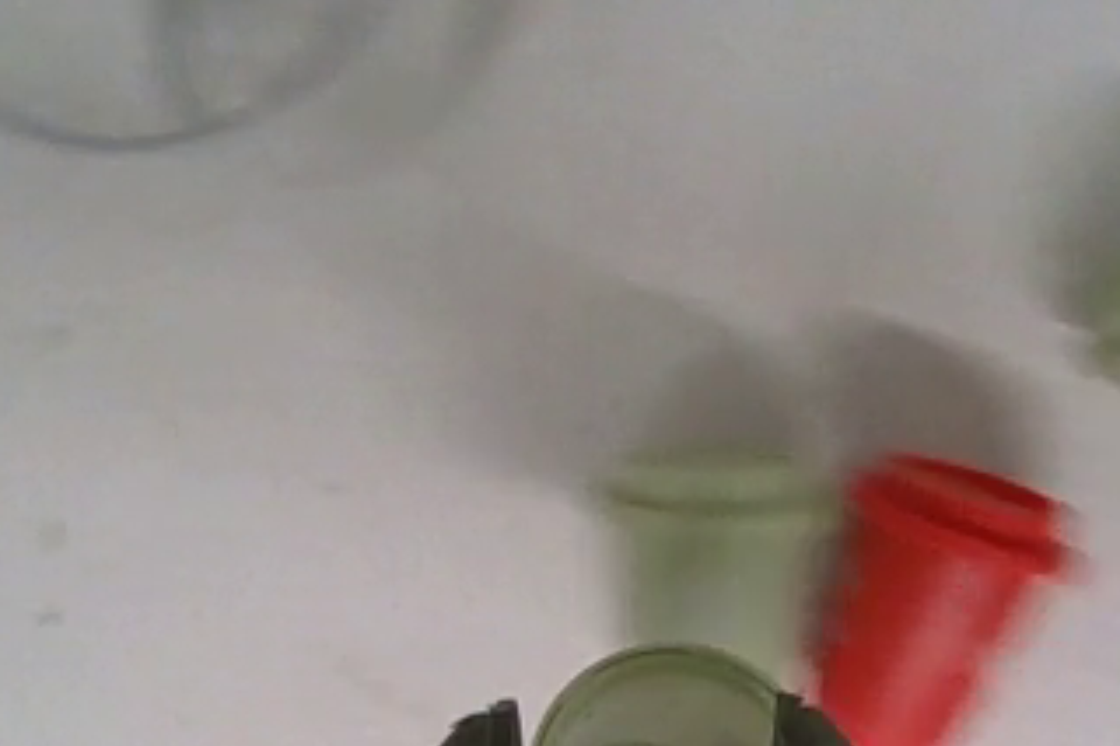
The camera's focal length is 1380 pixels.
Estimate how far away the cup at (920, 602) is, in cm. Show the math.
True size ≈ 2.7 cm
Endpoints: (843, 550), (997, 654)
Size in the image = √((997 − 843)² + (654 − 550)²) = 186 px
Depth = focal length × true size ÷ size in the image = 1380 × 2.7 ÷ 186 = 20.0 cm
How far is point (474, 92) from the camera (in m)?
0.23
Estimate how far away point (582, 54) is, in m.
0.23
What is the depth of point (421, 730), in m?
0.24
